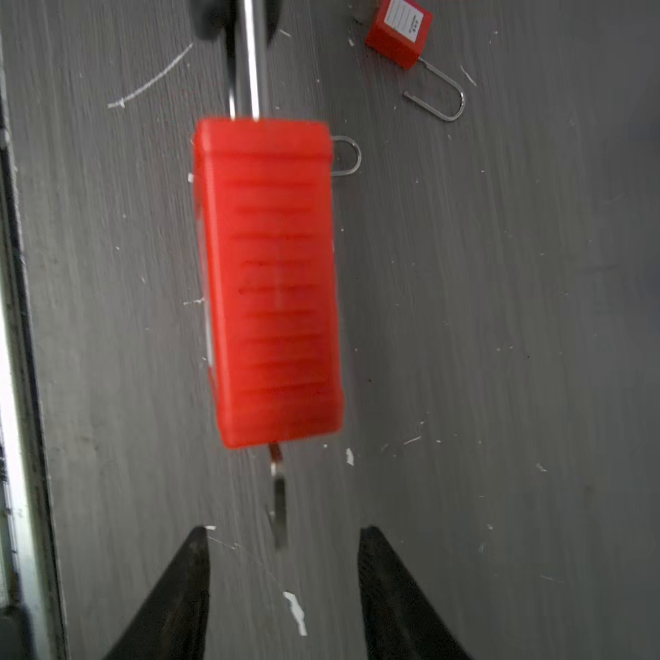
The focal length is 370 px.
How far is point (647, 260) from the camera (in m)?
0.39
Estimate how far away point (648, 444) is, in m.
0.38
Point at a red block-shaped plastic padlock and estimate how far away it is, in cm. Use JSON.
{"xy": [262, 163], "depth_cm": 5.3}
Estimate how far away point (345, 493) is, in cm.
28.9
